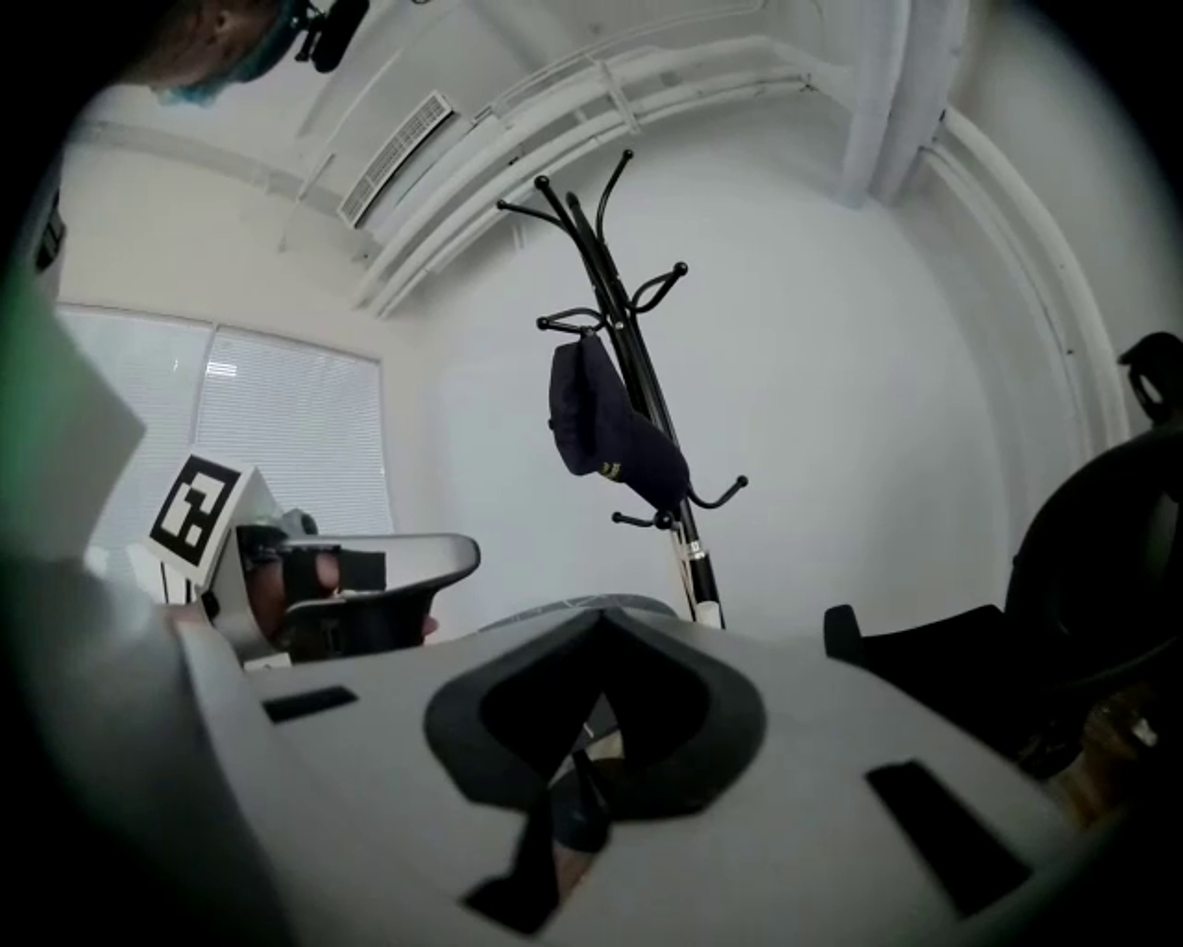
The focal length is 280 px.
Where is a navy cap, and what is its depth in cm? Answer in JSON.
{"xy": [609, 431], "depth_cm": 34.0}
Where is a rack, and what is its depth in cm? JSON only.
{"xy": [612, 283], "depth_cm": 41.7}
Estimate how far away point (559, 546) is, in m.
1.234
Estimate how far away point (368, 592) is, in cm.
10.3
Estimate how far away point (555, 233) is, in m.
1.285
